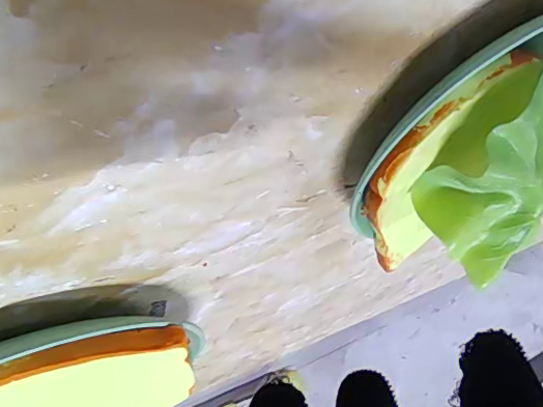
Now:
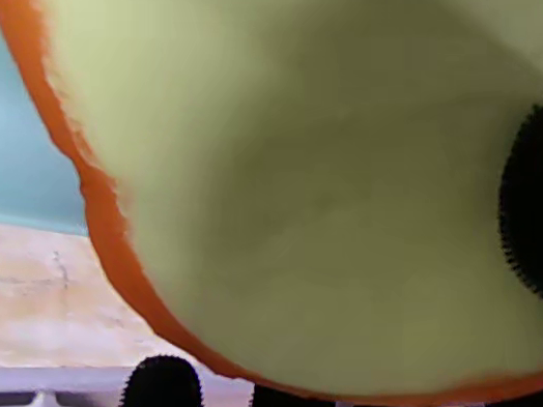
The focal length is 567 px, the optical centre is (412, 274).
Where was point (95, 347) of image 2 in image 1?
out of view
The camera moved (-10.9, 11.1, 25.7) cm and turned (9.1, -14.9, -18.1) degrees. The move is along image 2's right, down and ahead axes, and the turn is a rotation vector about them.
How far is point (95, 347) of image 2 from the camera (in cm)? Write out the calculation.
Match in image 1: out of view, so can't triangulate
Depth by eye ≈ 24.5 cm
